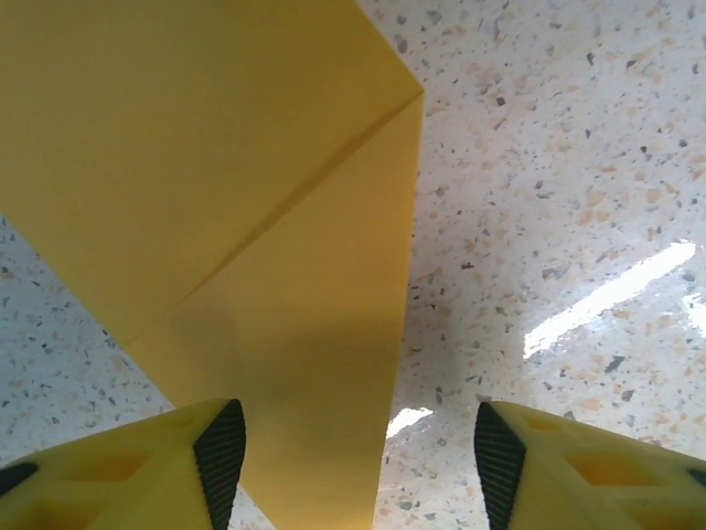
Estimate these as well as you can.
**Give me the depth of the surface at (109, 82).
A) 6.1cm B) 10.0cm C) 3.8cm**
B

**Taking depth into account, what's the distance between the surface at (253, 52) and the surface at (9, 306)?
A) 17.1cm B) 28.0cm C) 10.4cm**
C

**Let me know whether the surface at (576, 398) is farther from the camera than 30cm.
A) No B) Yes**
A

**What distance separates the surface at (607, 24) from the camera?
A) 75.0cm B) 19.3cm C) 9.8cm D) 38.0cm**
C

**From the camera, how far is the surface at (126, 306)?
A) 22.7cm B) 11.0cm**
B

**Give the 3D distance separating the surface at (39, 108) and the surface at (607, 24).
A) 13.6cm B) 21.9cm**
A

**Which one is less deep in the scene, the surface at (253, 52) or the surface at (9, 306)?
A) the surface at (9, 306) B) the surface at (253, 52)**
B

